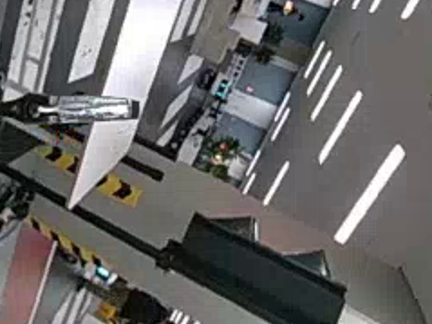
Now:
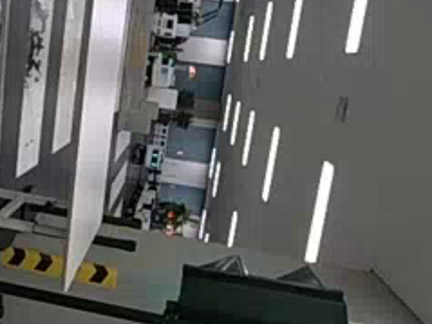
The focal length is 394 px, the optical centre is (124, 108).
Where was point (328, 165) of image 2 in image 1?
[398, 150]
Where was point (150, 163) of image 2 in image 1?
[216, 92]
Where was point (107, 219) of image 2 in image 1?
[143, 142]
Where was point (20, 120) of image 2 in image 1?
[81, 28]
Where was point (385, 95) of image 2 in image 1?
out of view
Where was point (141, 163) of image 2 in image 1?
[208, 89]
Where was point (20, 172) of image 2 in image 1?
[73, 79]
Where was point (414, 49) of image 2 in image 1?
out of view
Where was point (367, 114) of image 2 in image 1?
out of view
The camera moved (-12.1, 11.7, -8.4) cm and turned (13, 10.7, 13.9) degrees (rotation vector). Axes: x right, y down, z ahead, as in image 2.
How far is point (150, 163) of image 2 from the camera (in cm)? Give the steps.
Match in image 1: (216, 92)
Lens distortion: small
With the camera's turn undone = (216, 92) rotated by (-13, -10.7, -13.9) degrees = (146, 168)
Parallax in y = 168 - 163 = 5 px, too small to triangulate
Depth ≈ 1166.2 cm
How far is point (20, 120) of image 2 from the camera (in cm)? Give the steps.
Match in image 1: (81, 28)
Lens distortion: small
With the camera's turn undone = (81, 28) rotated by (-13, -10.7, -13.9) degrees = (-2, 138)
Parallax in x = -2 - 20 = -22 px
Pixels from centre = -2 - 124 = -126 px
Depth = (focal length × move right - pixels from centre × move ahead) / parallax = (394 × (-12.1) - (-126) × (-8.4)) / (-22) = (-4767.4 - 1058.4) / (-22) = -5825.8 / (-22) = 264.8 cm
